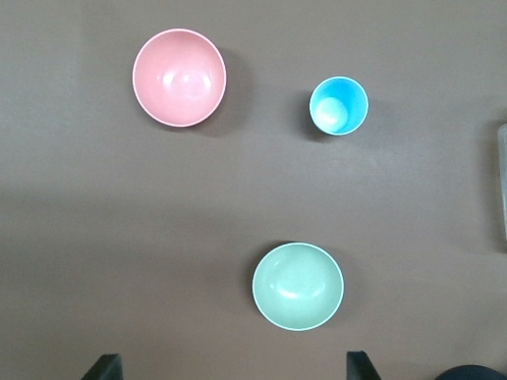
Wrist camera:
camera-to-green bowl distance: 24.1 inches
the green bowl width: 5.5 inches
